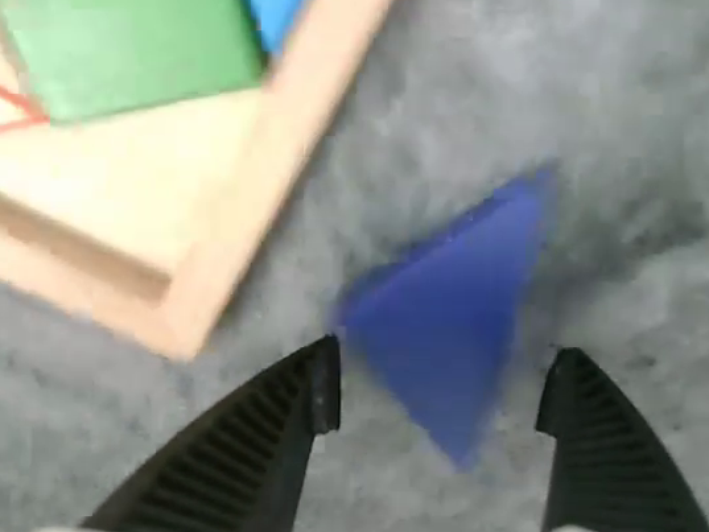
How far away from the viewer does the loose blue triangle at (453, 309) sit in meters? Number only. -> 0.113
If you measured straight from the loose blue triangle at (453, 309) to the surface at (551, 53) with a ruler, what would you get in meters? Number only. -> 0.048
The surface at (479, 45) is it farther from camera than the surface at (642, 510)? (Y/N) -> Y.
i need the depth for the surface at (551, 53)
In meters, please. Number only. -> 0.102
